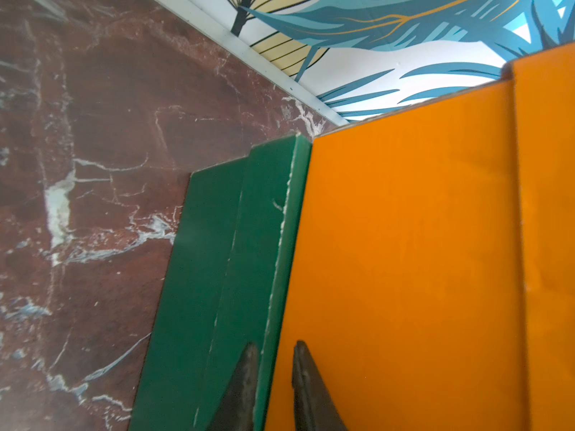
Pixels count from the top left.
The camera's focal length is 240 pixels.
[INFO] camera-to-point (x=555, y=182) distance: 68 millimeters
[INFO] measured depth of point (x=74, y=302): 144 millimeters
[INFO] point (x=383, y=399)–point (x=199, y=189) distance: 164 millimeters
